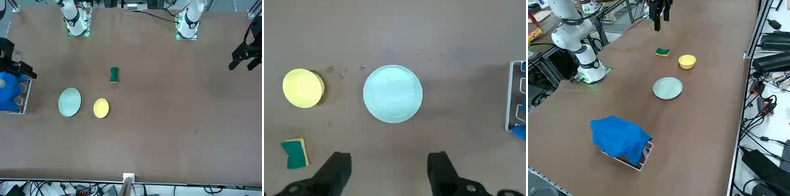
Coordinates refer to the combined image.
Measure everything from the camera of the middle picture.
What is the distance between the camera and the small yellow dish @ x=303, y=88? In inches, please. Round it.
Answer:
22 inches
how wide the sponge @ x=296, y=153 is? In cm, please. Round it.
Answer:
7 centimetres
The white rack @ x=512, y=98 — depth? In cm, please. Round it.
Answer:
56 centimetres
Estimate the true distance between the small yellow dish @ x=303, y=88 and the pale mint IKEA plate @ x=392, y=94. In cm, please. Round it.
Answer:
28 centimetres
